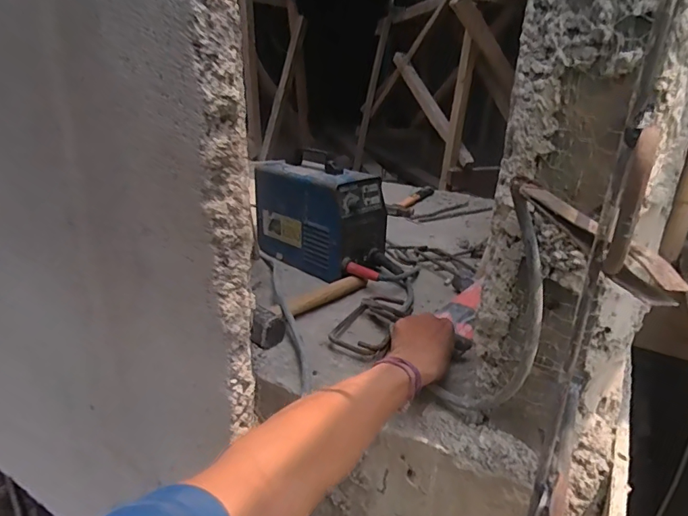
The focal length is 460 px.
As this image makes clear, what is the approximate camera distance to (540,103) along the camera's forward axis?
0.381 meters

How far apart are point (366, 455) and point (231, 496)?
12.86 inches

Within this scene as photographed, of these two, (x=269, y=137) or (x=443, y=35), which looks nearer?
(x=443, y=35)

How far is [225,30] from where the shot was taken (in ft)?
1.202

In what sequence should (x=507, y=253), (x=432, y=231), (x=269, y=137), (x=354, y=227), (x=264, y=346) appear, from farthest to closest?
(x=269, y=137) → (x=432, y=231) → (x=354, y=227) → (x=264, y=346) → (x=507, y=253)

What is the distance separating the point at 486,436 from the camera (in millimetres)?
496

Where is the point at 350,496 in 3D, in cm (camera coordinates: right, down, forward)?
(0.9, 31.8, 61.4)

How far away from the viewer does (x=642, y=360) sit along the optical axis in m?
1.816

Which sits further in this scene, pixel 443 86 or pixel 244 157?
pixel 443 86

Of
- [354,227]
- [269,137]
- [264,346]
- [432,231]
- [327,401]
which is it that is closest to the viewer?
[327,401]

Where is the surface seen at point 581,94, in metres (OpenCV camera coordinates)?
(0.193, -0.133, 0.367)

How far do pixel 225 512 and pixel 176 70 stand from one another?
0.332 m

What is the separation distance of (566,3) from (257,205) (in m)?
0.785

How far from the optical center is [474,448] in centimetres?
49.9

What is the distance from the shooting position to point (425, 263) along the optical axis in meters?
1.003

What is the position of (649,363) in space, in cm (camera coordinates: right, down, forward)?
(120.9, 41.7, 178.9)

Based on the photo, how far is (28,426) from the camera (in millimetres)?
1118

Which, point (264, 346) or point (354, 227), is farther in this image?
point (354, 227)

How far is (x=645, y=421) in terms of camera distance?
1.842m

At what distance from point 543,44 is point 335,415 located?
0.348 metres

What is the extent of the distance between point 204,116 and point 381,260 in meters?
0.611

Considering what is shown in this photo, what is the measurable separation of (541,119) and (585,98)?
0.035 m

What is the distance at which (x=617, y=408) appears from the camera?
1.664 ft
